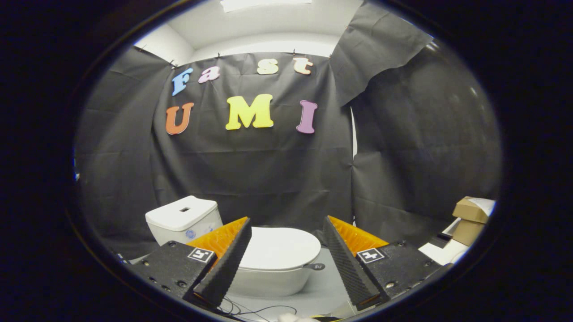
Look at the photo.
- Could you figure out which of the spot at (x=241, y=124) and the spot at (x=202, y=230) is farther away?
- The spot at (x=241, y=124).
- How far back from the lens is the spot at (x=228, y=163)?
- 96.6 centimeters.
- What is the distance between the camera and the spot at (x=201, y=107)?
- 88.5 centimeters.
- What is the depth value of the spot at (x=274, y=197)?
- 104.4 centimeters.
- If I drew a straight line from the spot at (x=274, y=197) to the spot at (x=202, y=230), how long would it be?
- 65.7 centimeters.
